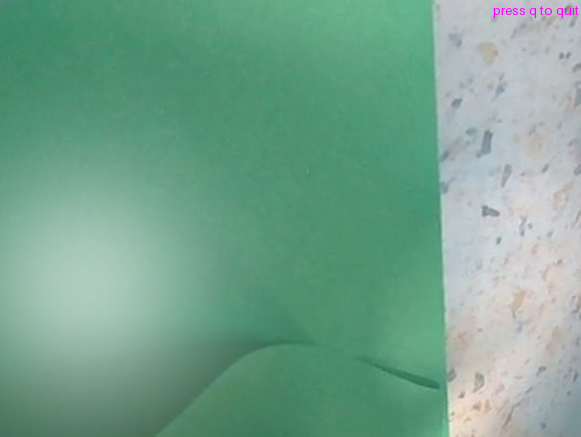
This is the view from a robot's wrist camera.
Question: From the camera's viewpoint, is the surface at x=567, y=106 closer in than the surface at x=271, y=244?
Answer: Nope.

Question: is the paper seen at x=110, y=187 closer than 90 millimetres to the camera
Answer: Yep.

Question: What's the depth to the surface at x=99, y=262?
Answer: 61 millimetres.

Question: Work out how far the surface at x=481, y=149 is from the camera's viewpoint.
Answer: 89 millimetres.

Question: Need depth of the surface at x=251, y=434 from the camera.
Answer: 78 millimetres.

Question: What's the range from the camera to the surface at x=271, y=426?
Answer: 79 millimetres.

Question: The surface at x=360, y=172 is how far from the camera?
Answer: 75 millimetres.

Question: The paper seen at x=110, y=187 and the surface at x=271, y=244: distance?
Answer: 18 millimetres.

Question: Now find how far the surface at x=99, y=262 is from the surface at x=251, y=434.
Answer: 28 millimetres.

